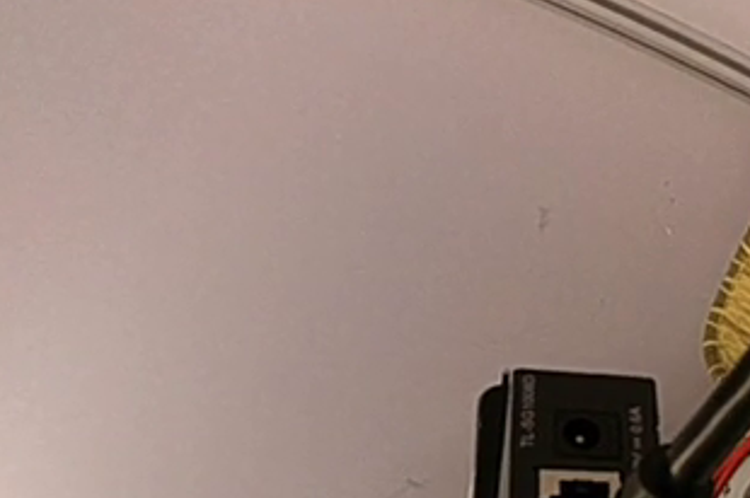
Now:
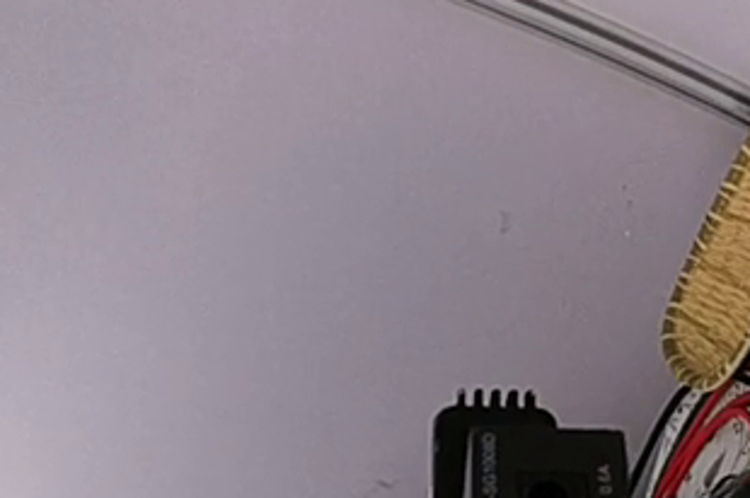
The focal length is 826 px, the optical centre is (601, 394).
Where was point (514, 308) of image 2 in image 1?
[550, 306]
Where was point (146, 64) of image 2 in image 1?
[172, 45]
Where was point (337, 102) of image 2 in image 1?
[371, 89]
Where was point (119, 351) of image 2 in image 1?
[143, 343]
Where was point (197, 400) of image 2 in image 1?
[222, 394]
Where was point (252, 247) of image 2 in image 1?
[282, 238]
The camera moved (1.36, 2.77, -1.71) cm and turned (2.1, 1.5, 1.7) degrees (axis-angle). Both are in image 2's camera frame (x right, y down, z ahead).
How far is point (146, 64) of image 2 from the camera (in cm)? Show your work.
Match in image 1: (172, 45)
Lens distortion: too large to triangulate
Estimated depth ≈ 60.3 cm
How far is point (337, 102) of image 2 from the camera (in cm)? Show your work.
Match in image 1: (371, 89)
Lens distortion: too large to triangulate
Estimated depth ≈ 65.7 cm
